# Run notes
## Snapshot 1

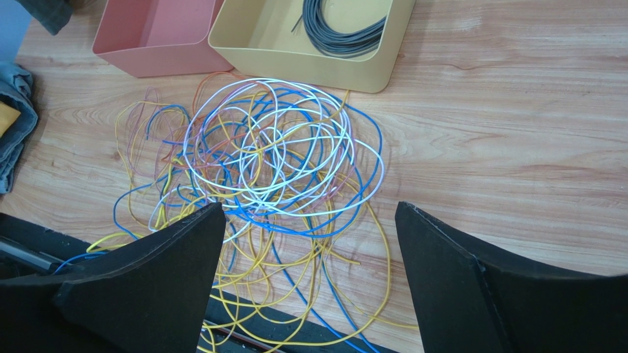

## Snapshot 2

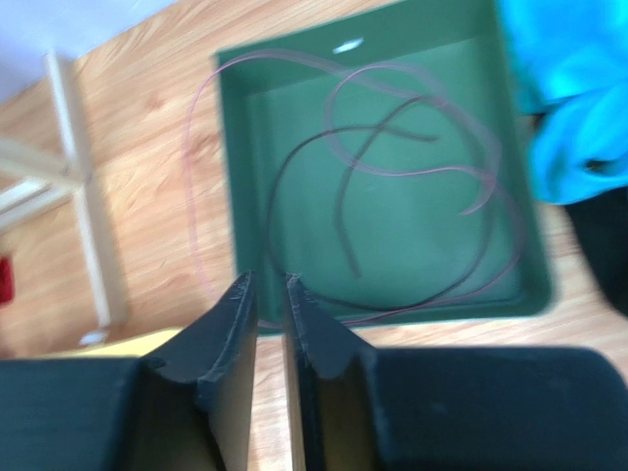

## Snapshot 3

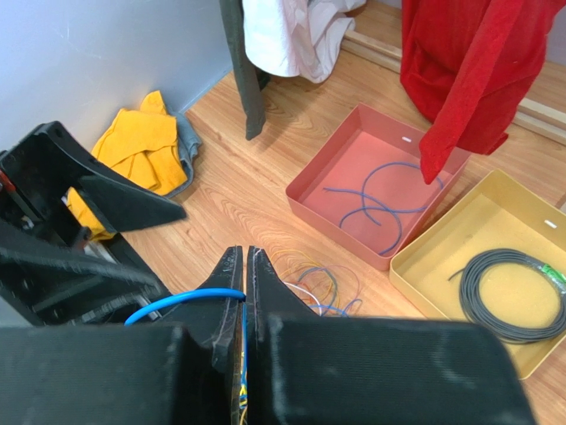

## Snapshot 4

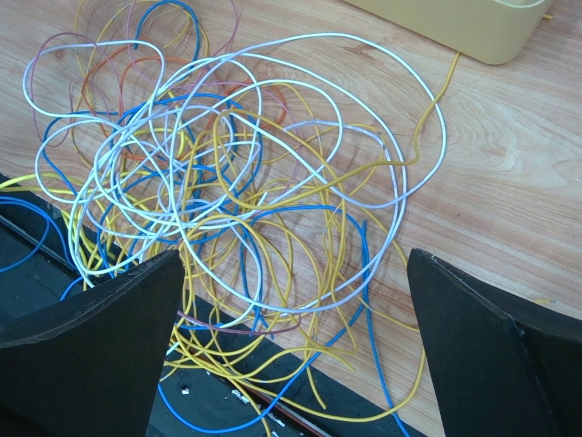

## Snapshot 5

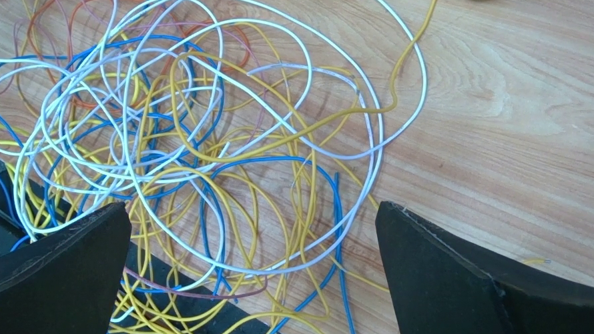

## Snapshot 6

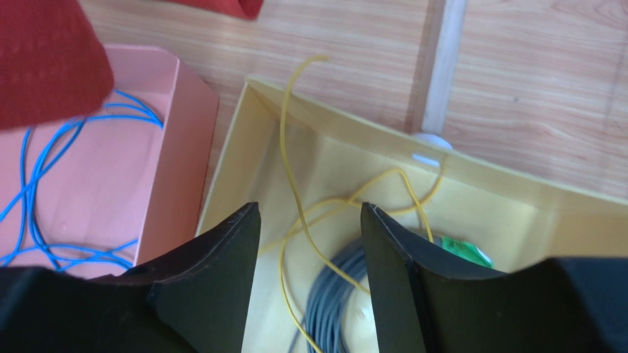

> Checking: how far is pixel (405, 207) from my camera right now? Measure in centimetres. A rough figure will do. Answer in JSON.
{"value_cm": 19}
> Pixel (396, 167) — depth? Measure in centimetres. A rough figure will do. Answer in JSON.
{"value_cm": 19}
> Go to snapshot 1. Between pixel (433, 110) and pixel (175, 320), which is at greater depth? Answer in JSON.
{"value": "pixel (433, 110)"}
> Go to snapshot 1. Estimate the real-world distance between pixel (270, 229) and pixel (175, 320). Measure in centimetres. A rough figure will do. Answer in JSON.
{"value_cm": 20}
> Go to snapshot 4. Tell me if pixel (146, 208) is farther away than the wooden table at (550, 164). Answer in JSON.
{"value": true}
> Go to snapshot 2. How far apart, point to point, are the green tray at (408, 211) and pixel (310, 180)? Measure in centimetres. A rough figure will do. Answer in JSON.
{"value_cm": 8}
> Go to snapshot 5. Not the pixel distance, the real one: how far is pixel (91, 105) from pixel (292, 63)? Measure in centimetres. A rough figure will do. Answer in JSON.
{"value_cm": 13}
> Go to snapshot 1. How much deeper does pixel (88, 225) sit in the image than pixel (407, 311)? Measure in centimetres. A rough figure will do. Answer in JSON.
{"value_cm": 15}
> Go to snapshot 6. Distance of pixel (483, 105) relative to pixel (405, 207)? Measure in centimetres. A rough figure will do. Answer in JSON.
{"value_cm": 8}
